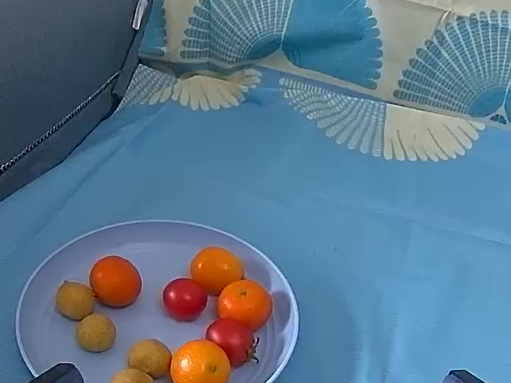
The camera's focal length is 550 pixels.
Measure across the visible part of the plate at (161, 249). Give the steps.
Physical size ≈ 19.0 cm
Edges: (16, 325), (297, 325)
Size in pixels = 297 − 16 = 281 px
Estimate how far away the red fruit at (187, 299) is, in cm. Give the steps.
Physical size ≈ 3.1 cm
Edges: (162, 299), (207, 299)
Size in pixels = 207 − 162 = 45 px
Depth = focal length × physical size ÷ size in pixels = 550 × 3.1 ÷ 45 = 37.9 cm
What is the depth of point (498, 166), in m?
0.584
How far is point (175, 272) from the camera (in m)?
0.413
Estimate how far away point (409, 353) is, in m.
0.380
